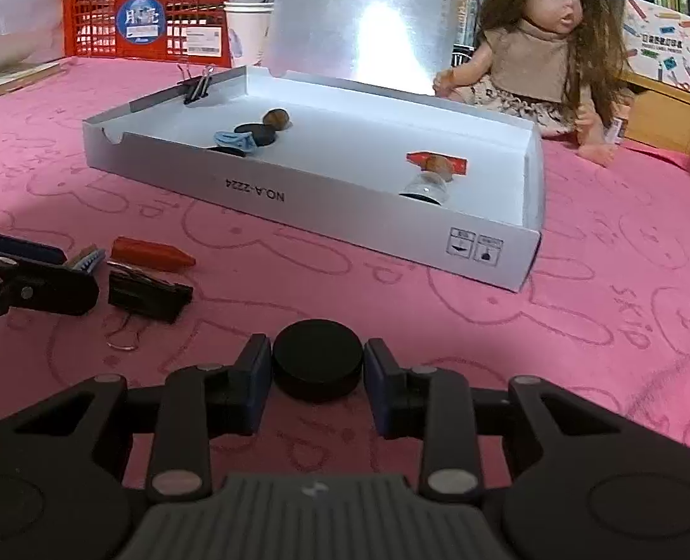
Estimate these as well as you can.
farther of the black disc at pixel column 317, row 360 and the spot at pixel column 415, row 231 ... The spot at pixel column 415, row 231.
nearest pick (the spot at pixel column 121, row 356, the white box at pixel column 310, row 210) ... The spot at pixel column 121, row 356.
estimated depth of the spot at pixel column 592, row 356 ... 202 millimeters.
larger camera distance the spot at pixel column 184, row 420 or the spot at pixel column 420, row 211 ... The spot at pixel column 420, row 211.
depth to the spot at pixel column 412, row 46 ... 499 millimeters.
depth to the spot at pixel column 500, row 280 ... 232 millimeters.
